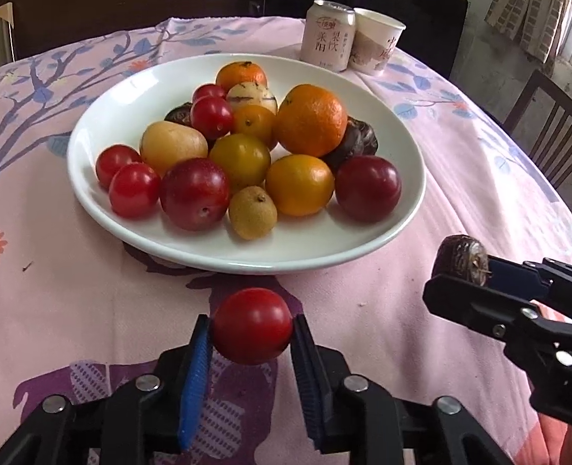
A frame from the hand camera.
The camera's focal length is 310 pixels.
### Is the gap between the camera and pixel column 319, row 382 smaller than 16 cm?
yes

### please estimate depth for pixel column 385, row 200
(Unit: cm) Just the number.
17.4

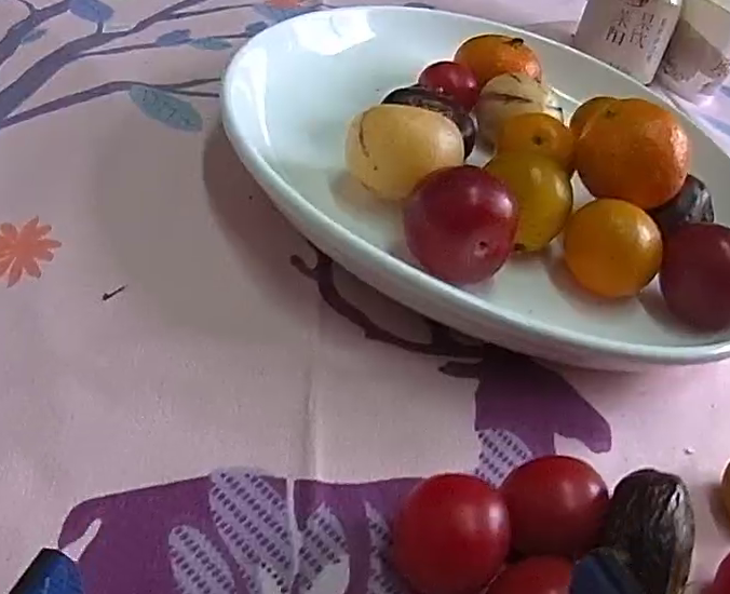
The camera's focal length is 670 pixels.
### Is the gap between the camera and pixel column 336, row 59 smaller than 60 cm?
yes

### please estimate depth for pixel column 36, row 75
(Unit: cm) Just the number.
29.6

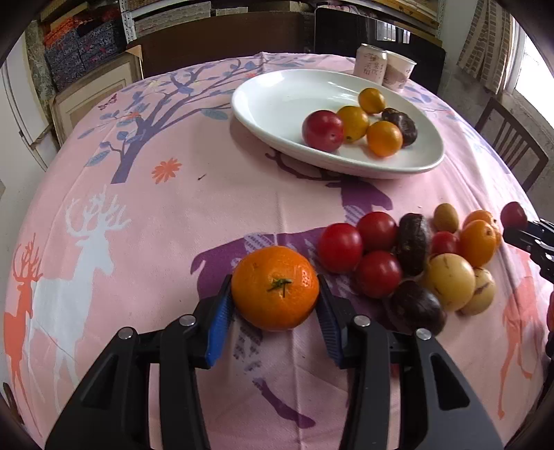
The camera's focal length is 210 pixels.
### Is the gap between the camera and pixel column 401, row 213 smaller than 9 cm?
no

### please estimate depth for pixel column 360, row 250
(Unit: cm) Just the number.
12.2

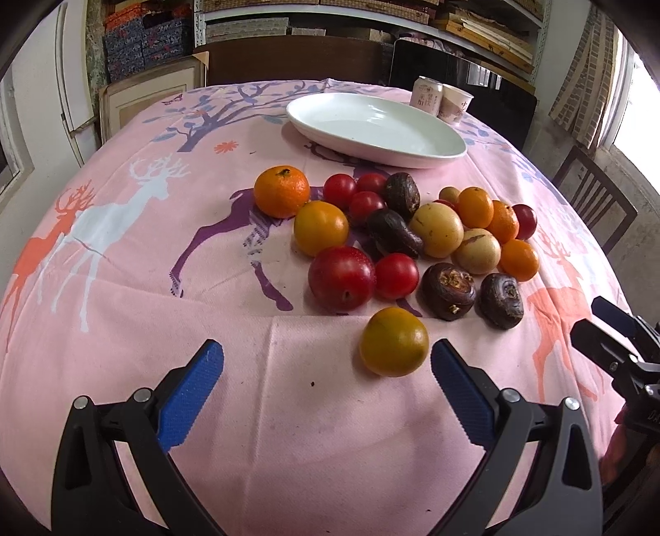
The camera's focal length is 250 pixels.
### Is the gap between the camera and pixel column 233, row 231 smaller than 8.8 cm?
no

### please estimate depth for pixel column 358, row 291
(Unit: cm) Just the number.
13.8

